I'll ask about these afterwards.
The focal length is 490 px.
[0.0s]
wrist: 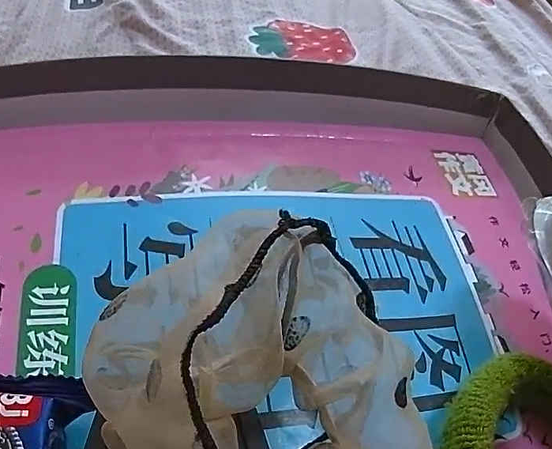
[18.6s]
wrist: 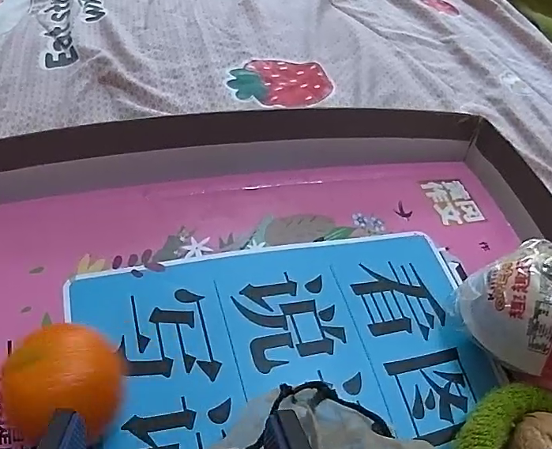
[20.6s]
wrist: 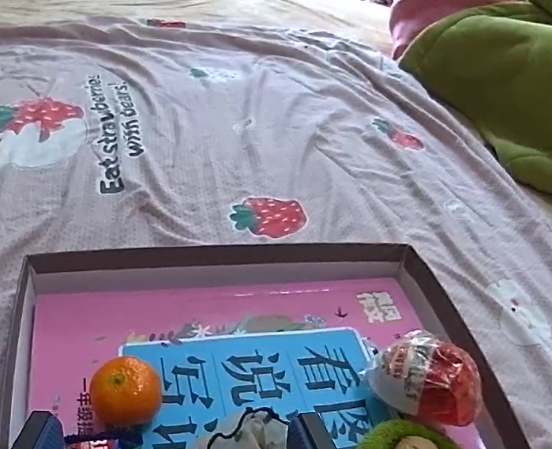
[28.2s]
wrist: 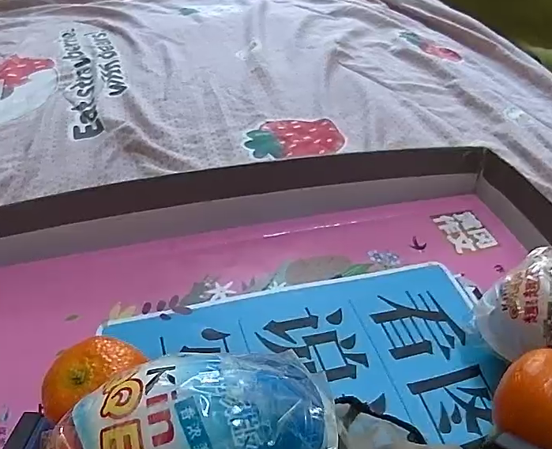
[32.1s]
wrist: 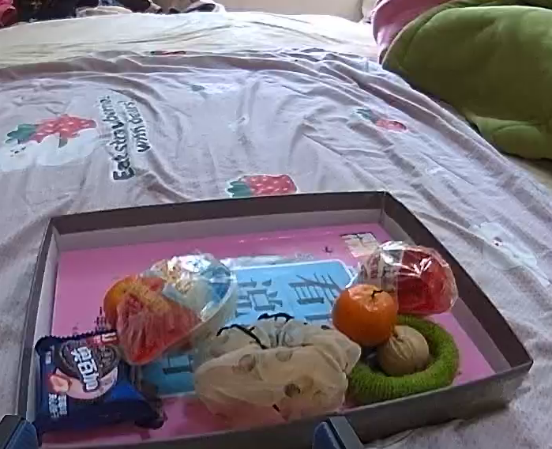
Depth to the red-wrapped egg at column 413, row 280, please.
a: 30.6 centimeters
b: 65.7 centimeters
a: 30.6 centimeters
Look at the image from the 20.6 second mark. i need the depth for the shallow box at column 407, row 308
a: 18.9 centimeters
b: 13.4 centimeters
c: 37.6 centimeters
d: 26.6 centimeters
c: 37.6 centimeters
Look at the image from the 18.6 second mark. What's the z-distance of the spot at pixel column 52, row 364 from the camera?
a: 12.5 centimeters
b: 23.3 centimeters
a: 12.5 centimeters
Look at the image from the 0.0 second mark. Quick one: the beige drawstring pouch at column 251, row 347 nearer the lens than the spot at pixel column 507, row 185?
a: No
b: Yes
b: Yes
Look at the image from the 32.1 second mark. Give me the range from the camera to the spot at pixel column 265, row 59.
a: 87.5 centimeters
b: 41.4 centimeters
a: 87.5 centimeters
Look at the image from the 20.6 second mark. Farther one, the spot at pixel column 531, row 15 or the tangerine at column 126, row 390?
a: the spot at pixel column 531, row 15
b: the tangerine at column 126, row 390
a: the spot at pixel column 531, row 15
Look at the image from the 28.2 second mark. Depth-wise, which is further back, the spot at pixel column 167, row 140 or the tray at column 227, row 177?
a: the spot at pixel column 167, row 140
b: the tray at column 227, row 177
a: the spot at pixel column 167, row 140
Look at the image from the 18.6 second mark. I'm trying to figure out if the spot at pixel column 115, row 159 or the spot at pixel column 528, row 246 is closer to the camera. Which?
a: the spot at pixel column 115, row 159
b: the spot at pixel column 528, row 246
b: the spot at pixel column 528, row 246
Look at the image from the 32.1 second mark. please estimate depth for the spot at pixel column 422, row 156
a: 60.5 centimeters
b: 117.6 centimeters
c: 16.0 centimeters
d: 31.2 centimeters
a: 60.5 centimeters
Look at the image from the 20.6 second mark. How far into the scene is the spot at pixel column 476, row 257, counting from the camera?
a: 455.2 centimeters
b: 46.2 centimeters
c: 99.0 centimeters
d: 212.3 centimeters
b: 46.2 centimeters
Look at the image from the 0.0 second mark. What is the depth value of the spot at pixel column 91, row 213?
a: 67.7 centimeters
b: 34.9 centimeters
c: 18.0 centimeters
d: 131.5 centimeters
c: 18.0 centimeters
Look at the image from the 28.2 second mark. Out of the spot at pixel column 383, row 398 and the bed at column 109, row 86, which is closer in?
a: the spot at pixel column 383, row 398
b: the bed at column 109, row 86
a: the spot at pixel column 383, row 398
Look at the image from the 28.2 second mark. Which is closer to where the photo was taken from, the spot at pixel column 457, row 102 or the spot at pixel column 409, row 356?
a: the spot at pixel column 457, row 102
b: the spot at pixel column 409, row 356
b: the spot at pixel column 409, row 356
